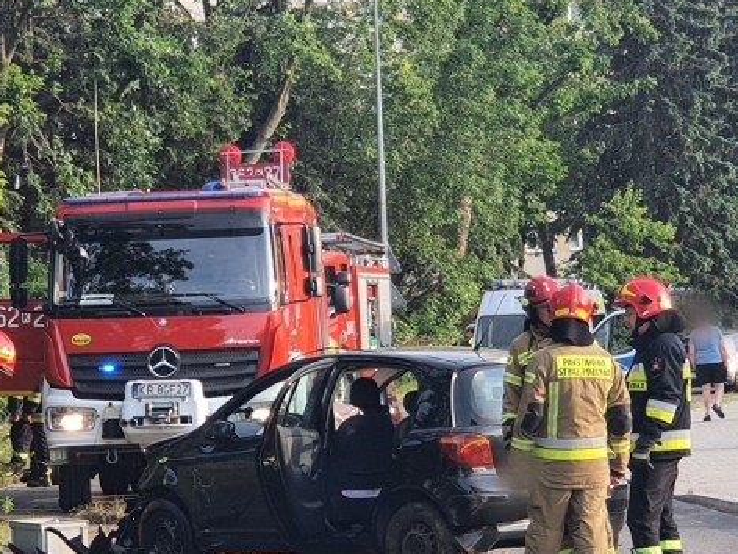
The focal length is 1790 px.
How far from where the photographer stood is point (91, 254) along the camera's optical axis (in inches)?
662

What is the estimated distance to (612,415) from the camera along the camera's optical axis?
10487 mm

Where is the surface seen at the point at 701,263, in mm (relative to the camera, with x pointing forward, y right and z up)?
(58195, 10713, 420)

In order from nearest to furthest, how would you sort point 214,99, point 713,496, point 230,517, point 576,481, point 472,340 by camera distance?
point 576,481 < point 230,517 < point 713,496 < point 472,340 < point 214,99

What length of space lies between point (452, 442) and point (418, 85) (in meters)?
37.2

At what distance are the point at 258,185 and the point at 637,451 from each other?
9236 millimetres

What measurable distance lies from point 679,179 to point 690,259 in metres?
2.79

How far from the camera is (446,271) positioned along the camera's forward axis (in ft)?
164

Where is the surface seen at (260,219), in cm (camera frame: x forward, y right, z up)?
(1692, -103, 54)

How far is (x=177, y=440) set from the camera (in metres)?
12.8

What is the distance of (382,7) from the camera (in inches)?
1895

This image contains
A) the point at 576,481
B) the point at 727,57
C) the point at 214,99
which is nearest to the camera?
the point at 576,481

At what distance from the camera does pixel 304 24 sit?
153ft

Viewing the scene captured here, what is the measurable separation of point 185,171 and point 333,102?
5.36 meters

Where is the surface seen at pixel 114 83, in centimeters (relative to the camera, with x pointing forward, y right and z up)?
(4031, -574, 437)

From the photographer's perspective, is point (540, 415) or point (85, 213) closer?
point (540, 415)

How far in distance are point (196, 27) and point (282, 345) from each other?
3032cm

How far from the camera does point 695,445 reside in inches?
911

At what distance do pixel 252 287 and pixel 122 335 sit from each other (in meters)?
1.30

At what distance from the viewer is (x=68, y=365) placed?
1661cm

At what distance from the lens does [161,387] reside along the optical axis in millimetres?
16287

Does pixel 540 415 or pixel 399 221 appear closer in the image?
pixel 540 415

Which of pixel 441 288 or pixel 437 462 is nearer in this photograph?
pixel 437 462
